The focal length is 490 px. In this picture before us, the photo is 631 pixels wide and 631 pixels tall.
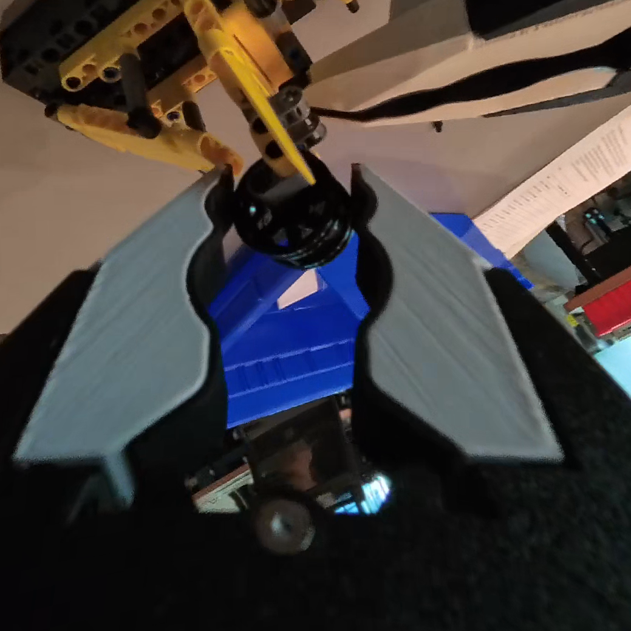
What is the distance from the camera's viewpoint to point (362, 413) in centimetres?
8.1

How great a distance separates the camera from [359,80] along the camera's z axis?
0.14 metres

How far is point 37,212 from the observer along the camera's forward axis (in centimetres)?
25.6

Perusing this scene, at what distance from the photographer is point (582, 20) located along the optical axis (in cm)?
10.9

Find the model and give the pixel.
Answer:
[194,39]

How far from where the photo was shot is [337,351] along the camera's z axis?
597mm

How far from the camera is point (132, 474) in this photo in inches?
2.66

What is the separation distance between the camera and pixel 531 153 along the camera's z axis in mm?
467

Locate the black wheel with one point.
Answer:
[288,221]

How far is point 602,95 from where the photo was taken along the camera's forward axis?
16.2 centimetres
